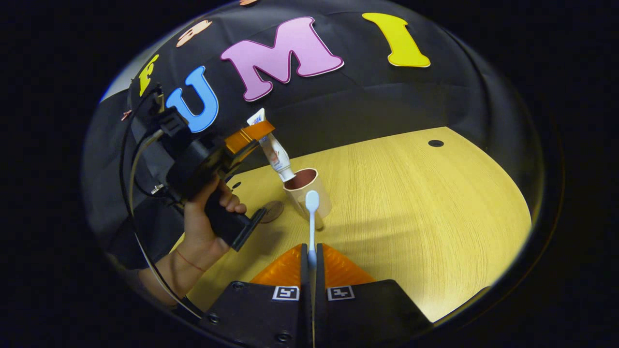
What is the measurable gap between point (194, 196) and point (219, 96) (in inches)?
20.74

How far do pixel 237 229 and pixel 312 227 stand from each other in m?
0.101

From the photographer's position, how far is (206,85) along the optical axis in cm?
39.1

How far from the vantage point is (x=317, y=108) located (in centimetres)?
46.4

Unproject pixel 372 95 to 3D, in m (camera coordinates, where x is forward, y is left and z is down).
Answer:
(0.396, -0.196, -0.293)

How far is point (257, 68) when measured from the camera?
36.1 centimetres

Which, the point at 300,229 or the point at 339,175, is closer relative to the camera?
the point at 300,229

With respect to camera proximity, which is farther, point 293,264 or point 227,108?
point 227,108

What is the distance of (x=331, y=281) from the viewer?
0.079m

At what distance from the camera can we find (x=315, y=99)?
0.438m

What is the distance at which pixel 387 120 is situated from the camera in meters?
0.452

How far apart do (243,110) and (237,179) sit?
43.3cm

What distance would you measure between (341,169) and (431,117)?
41.3 centimetres

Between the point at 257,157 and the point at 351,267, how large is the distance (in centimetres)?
70.3

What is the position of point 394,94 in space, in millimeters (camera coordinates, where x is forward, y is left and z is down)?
(371, -270, -304)

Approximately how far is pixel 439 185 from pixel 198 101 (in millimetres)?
843

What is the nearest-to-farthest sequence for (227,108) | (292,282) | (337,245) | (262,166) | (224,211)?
(292,282)
(224,211)
(337,245)
(227,108)
(262,166)

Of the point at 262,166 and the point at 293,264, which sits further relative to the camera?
the point at 262,166

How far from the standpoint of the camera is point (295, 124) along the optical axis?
0.523 metres

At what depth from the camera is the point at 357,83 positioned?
14.76 inches

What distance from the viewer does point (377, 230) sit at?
0.229m

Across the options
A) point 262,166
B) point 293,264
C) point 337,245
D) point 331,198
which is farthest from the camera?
point 262,166

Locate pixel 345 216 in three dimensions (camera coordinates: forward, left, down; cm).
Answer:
(28.8, -6.9, 8.4)
